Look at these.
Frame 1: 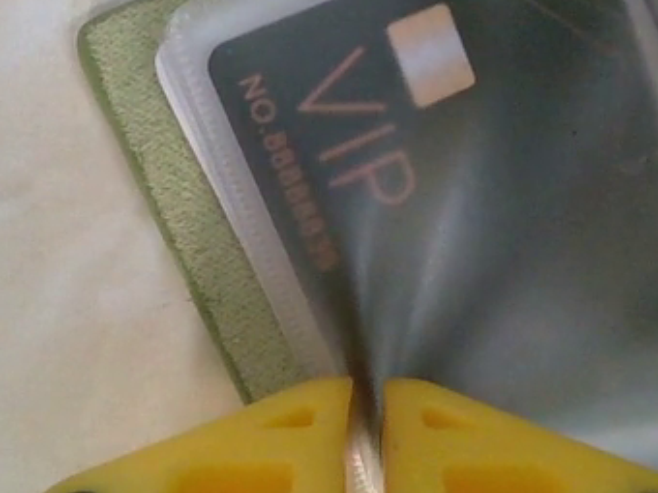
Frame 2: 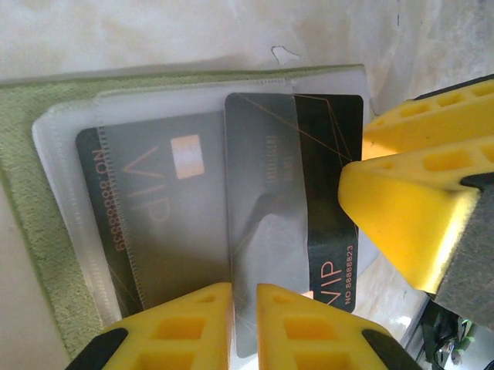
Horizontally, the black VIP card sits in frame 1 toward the right.
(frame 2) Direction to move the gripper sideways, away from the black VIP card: right.
